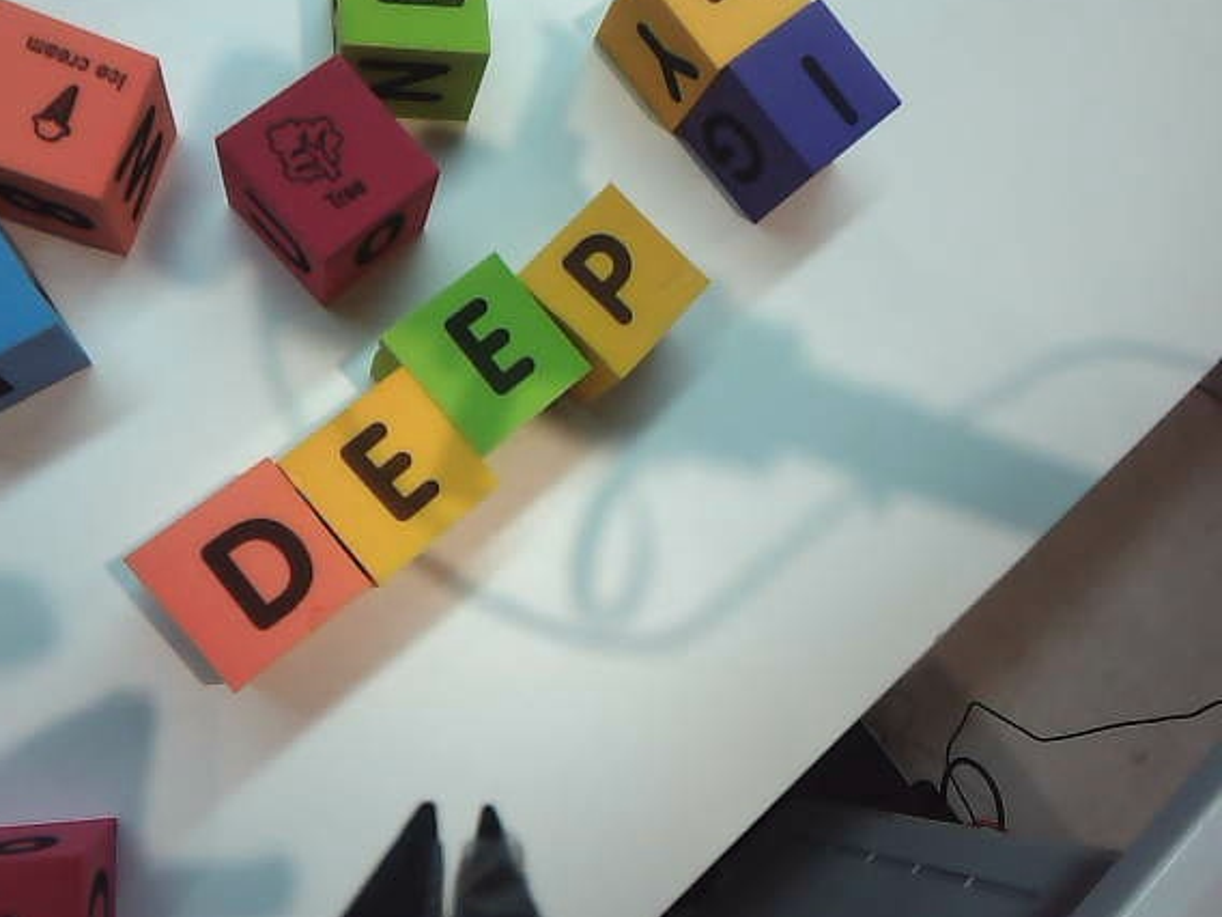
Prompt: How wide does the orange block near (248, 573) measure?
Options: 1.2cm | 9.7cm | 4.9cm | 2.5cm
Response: 4.9cm

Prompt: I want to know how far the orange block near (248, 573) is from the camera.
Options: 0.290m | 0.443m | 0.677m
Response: 0.290m

